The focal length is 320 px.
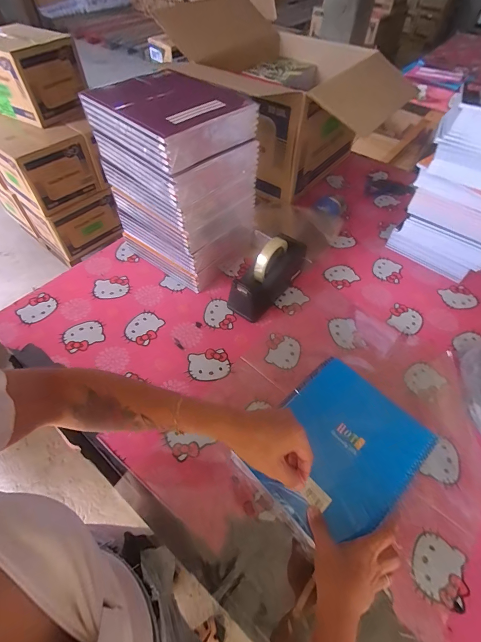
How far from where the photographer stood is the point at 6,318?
715 mm

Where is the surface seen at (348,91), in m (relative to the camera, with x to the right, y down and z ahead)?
(0.283, -0.602, 0.841)

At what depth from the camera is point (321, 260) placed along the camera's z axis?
832mm

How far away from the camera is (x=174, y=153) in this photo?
0.51 meters

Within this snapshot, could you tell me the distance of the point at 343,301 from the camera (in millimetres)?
759

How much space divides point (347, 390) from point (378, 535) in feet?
0.69

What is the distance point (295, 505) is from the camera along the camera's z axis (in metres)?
0.45

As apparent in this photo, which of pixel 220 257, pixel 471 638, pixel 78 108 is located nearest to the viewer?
pixel 471 638

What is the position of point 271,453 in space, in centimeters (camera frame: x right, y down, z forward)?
(3.5, 15.3, 37.1)

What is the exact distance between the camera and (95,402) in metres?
0.37

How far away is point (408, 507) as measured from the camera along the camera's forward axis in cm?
50.0

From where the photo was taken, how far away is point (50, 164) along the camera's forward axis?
1628 millimetres

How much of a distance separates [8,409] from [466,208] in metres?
0.87

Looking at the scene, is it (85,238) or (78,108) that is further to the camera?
(85,238)

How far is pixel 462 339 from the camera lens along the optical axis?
696 mm

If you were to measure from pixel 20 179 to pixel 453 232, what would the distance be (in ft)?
6.24

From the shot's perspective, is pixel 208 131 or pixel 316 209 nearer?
pixel 208 131

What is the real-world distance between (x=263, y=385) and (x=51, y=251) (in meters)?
2.19

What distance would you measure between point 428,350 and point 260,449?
489 millimetres

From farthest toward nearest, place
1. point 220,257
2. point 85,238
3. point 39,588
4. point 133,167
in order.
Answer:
point 85,238
point 220,257
point 133,167
point 39,588

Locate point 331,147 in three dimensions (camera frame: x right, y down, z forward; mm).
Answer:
(286, -545, 1007)

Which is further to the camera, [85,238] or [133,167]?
[85,238]

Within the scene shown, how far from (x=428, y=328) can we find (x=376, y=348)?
0.460ft
